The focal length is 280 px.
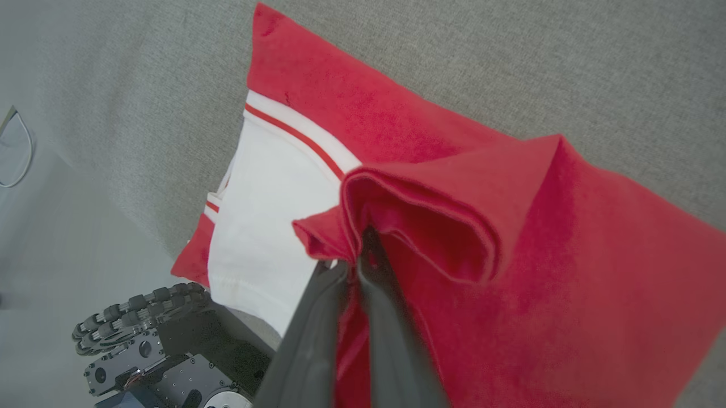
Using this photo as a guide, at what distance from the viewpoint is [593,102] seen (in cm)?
13.1

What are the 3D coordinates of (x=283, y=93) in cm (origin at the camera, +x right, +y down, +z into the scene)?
(-4.5, -7.5, 15.7)

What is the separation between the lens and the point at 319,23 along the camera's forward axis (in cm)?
16.8

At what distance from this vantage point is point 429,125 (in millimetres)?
140

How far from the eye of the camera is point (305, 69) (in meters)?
0.15

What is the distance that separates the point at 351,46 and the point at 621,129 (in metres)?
0.15

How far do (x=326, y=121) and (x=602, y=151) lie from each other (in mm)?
136

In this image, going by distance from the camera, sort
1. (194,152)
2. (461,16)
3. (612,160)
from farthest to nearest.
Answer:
1. (194,152)
2. (461,16)
3. (612,160)

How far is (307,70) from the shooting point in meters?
0.15

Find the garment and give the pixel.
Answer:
(567, 272)

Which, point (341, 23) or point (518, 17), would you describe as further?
point (341, 23)

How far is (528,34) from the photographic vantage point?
0.463ft

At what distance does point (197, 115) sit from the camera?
18.4cm

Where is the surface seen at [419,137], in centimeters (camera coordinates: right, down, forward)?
(2.8, -4.4, 13.9)

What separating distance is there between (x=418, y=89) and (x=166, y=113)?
0.17 m

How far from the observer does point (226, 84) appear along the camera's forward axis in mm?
180

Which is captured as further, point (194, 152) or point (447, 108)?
point (194, 152)

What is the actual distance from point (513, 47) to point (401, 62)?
0.06 metres
